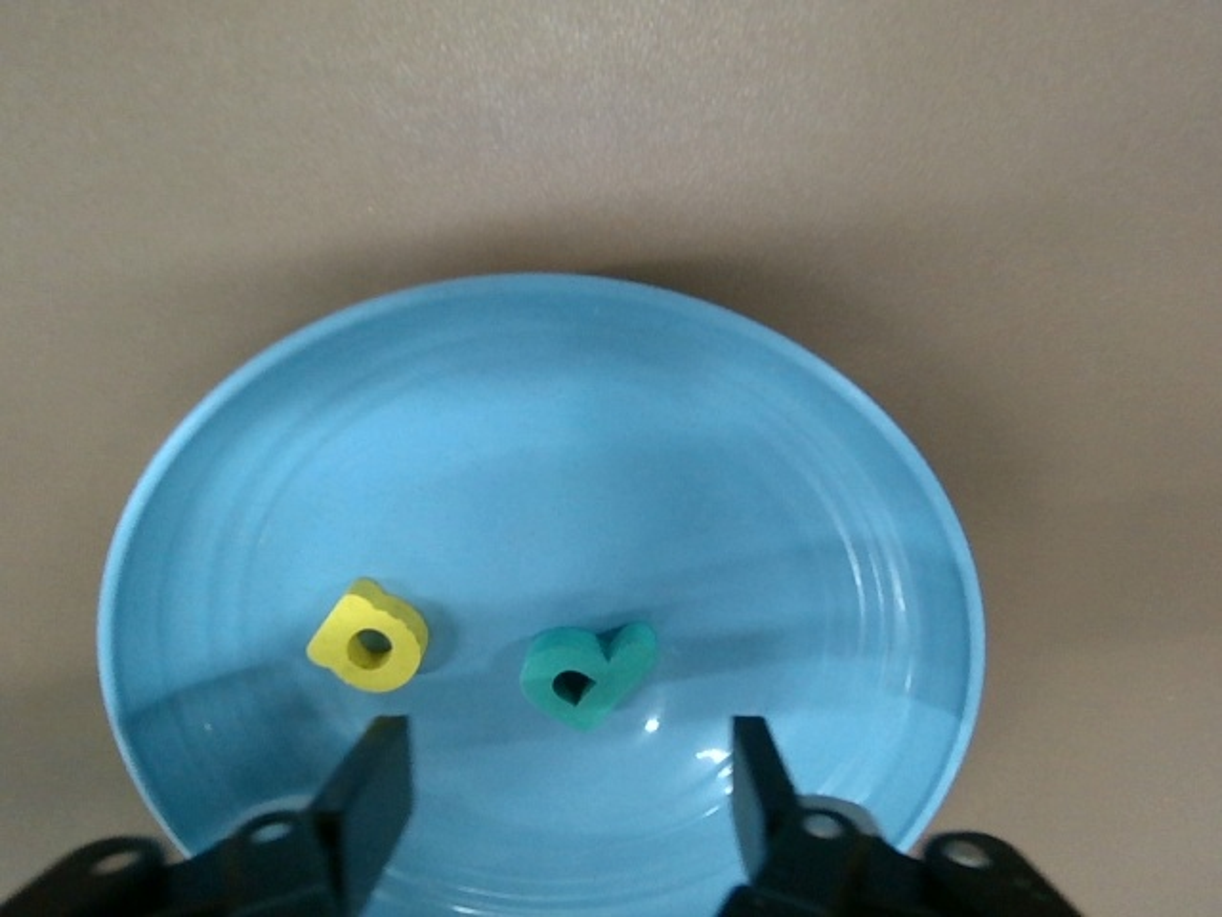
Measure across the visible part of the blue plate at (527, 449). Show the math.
Actual span ~ 18.7 cm
Edge pixels: (102, 596), (978, 596)
Span in pixels = 978 - 102 = 876 px
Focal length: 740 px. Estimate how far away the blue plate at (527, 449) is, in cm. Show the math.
Depth = focal length * actual span / span in pixels = 740 * 18.7 / 876 = 15.8 cm
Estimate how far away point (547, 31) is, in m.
0.144
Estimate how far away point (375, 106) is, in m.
0.147
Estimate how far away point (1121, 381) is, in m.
0.173
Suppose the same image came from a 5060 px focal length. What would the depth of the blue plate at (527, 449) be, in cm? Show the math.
Depth = focal length * actual span / span in pixels = 5060 * 18.7 / 876 = 108.0 cm
